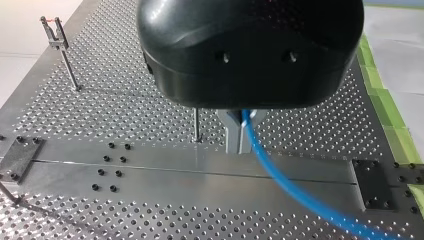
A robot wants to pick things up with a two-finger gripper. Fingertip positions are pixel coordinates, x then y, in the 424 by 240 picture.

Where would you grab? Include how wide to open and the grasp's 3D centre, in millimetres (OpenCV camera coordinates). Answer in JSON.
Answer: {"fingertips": [[41, 34], [67, 32]], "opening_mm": 47, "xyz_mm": [-307, -183, 582]}

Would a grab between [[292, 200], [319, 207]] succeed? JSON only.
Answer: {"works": false, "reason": "too_narrow"}

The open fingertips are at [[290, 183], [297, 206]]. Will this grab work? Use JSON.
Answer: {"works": false, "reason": "finger_hits_object"}

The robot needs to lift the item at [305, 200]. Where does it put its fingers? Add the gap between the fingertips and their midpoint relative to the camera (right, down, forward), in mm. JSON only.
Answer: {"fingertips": [[288, 203], [300, 186]], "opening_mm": 42, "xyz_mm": [132, 109, 511]}

